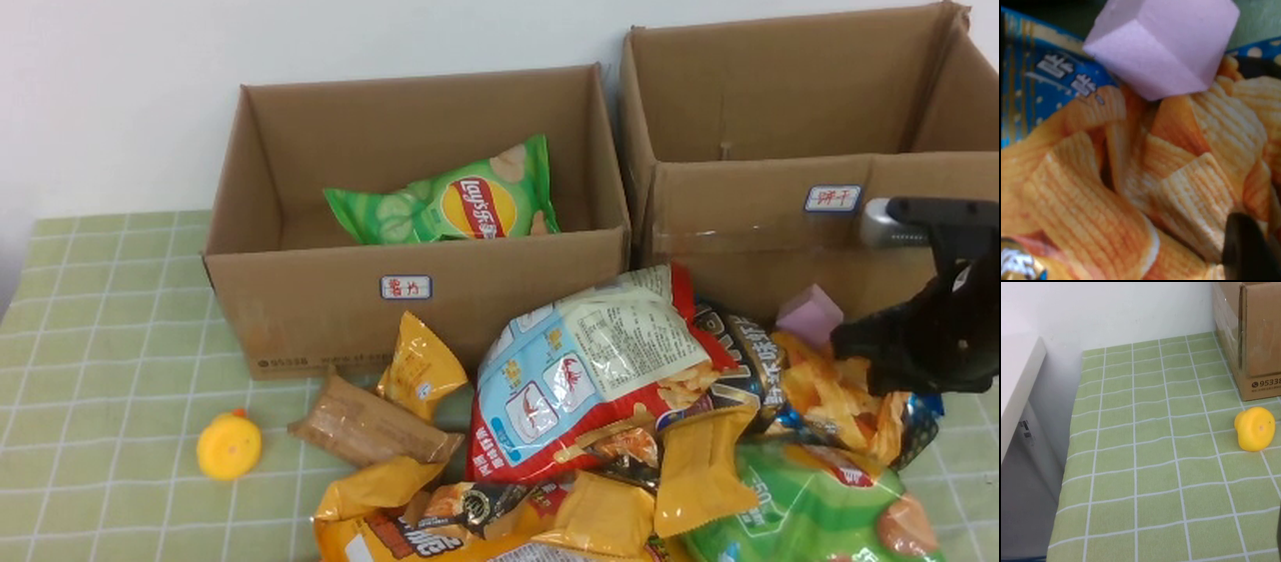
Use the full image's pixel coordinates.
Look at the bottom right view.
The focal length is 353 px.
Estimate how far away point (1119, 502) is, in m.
0.344
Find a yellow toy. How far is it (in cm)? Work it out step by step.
Location: (1255, 428)
Edges: (1251, 408), (1260, 450)
Apparent size = √((1260 - 1251)² + (450 - 408)²) = 43 px
True size ≈ 4.6 cm
Distance = focal length · true size / apparent size = 353 · 4.6 / 43 = 37.8 cm
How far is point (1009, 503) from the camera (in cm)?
77.8
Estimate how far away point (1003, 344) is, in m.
0.577
